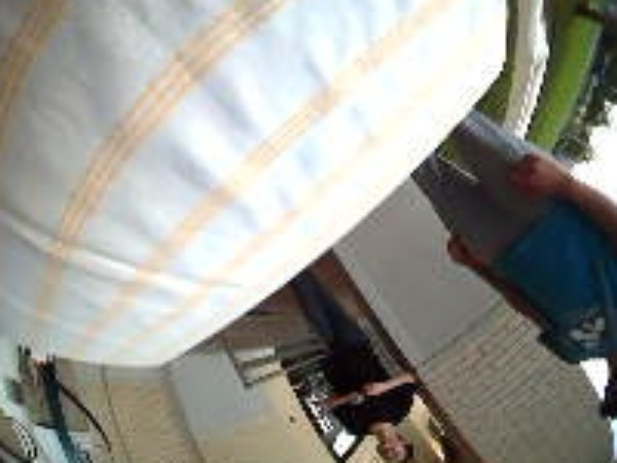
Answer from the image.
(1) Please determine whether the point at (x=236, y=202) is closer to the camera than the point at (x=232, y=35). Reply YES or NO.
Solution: NO
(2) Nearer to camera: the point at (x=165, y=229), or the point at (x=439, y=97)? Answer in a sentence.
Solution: That's the point at (x=165, y=229).
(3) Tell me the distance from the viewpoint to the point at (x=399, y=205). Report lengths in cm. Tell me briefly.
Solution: 161.8 centimeters, roughly.
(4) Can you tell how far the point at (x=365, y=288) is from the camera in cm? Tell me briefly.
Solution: Looks like 161.8 centimeters.
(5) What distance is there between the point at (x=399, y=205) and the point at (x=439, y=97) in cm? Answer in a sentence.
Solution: That's roughly 154.8 centimeters.
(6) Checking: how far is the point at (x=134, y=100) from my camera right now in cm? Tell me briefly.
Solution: Roughly 7.0 centimeters.
